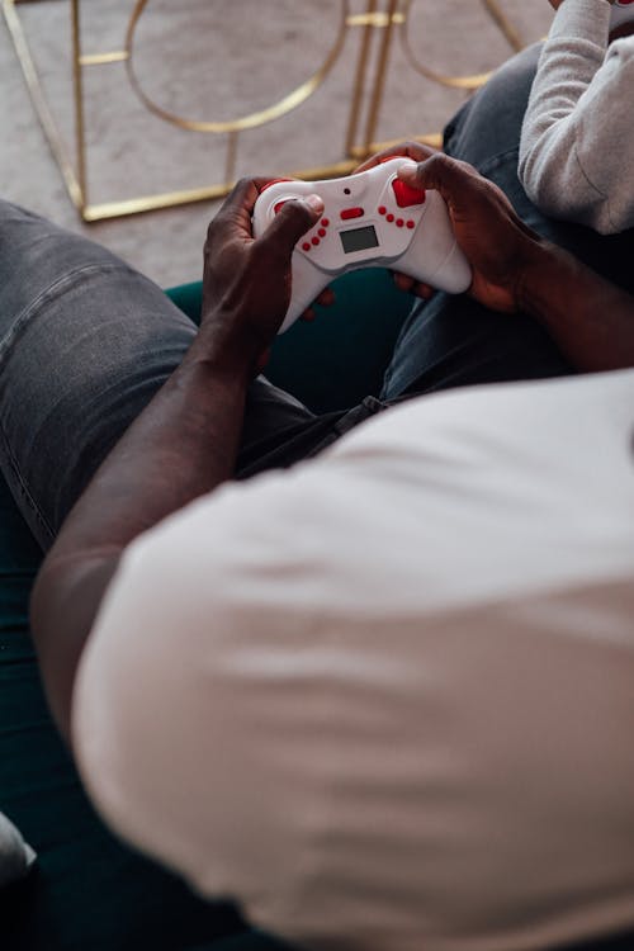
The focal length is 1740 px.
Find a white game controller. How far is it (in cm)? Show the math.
Location: (368, 233)
Edge pixels: (254, 226), (454, 239)
Apparent span = sqrt((454 - 254)**2 + (239 - 226)**2) = 200 px
Physical span ~ 14.5 cm
Depth = focal length * physical span / apparent span = 1740 * 14.5 / 200 = 126.2 cm
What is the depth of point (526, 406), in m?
0.92
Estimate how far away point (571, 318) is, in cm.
122.1
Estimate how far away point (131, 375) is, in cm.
121.6
